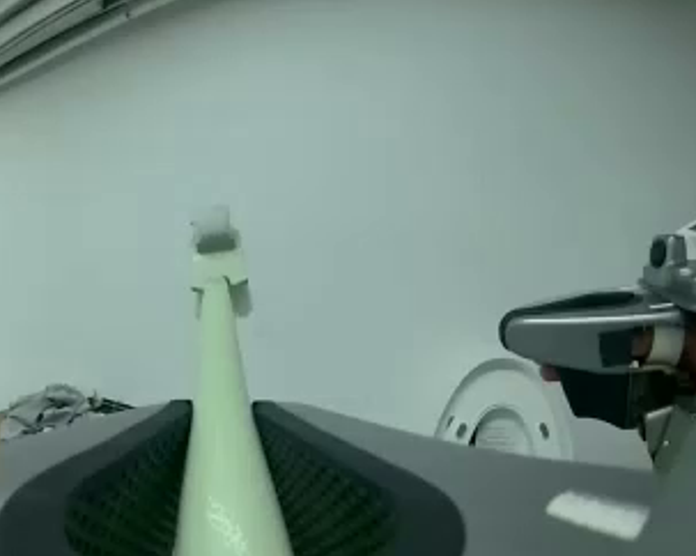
Question: Does pixel (230,428) sit beyond the 0.044 metres mark from the camera? True or false?
Answer: true

Question: Does pixel (297,58) fall at a range of less than 0.81 metres from the camera? True or false?
Answer: false

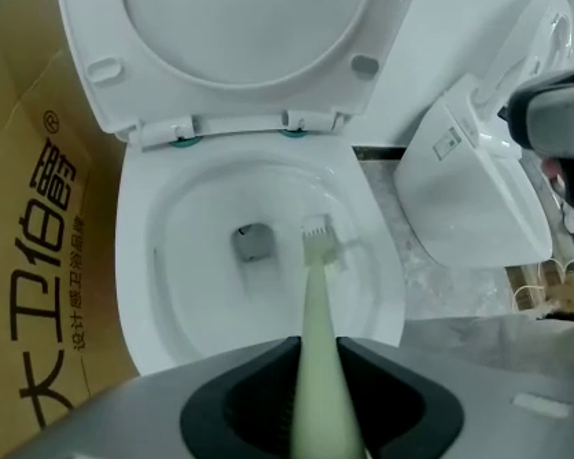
Question: Does pixel (364,334) sit beyond the 0.6 metres mark from the camera? True or false?
Answer: false

Question: Does the pale green toilet brush at pixel (319,307) fall at a range of less than 0.07 metres from the camera? True or false?
Answer: false

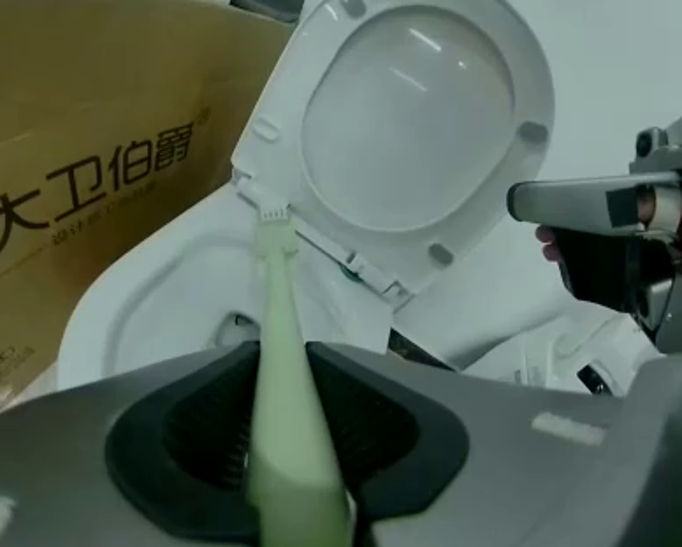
Question: Does the brush handle at pixel (280,320) sit beyond the 0.08 metres mark from the camera? True or false?
Answer: true

Question: Does pixel (368,99) fall at a range of less than 0.1 metres from the camera? True or false?
Answer: false

